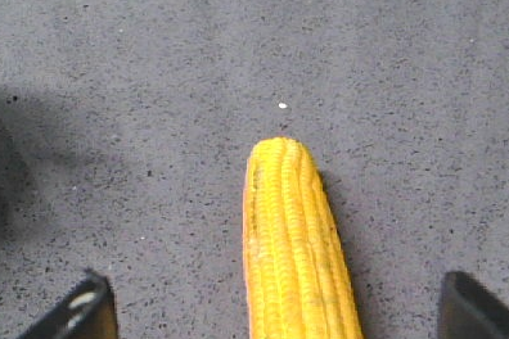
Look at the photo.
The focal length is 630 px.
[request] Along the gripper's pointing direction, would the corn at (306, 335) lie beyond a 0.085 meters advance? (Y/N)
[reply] Y
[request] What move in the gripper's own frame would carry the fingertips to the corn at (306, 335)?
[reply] 0.014 meters right, 0.096 meters down, 0.120 meters forward
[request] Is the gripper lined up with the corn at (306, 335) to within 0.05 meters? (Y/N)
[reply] N
